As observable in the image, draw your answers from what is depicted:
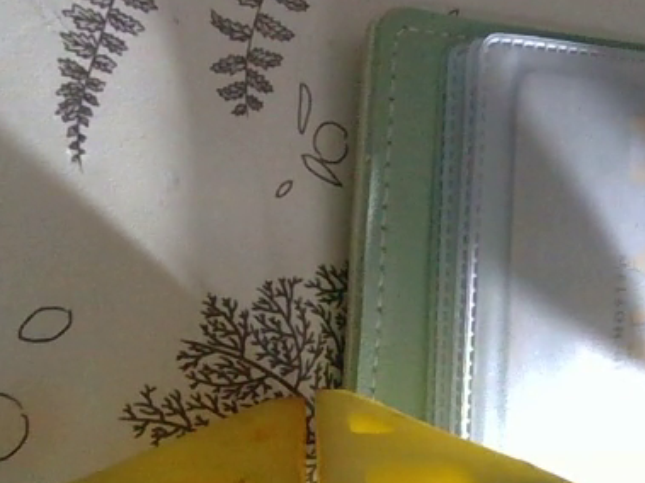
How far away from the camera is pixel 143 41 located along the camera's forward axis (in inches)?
3.25

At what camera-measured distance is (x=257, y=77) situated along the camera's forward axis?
0.090 meters

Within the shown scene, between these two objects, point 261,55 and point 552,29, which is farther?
point 552,29

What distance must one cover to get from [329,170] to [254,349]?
0.027 meters

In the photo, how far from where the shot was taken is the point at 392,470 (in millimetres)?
74

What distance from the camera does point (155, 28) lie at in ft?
0.272

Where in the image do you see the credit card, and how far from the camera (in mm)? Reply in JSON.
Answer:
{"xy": [633, 284], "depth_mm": 107}

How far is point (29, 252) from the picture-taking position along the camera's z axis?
0.080m

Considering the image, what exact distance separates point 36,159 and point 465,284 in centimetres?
6.0

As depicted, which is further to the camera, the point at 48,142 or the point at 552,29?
the point at 552,29

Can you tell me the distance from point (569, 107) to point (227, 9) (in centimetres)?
5.2

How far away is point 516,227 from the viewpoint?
9.7 cm

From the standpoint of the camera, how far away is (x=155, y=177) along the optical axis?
85mm

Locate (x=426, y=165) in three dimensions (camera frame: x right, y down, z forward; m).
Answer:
(0.015, -0.011, 0.094)

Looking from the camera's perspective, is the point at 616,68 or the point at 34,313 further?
the point at 616,68

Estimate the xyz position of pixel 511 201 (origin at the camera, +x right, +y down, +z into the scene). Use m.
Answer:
(0.027, -0.006, 0.096)

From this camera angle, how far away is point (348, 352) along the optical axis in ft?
0.323

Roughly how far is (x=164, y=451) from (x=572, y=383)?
0.206 ft
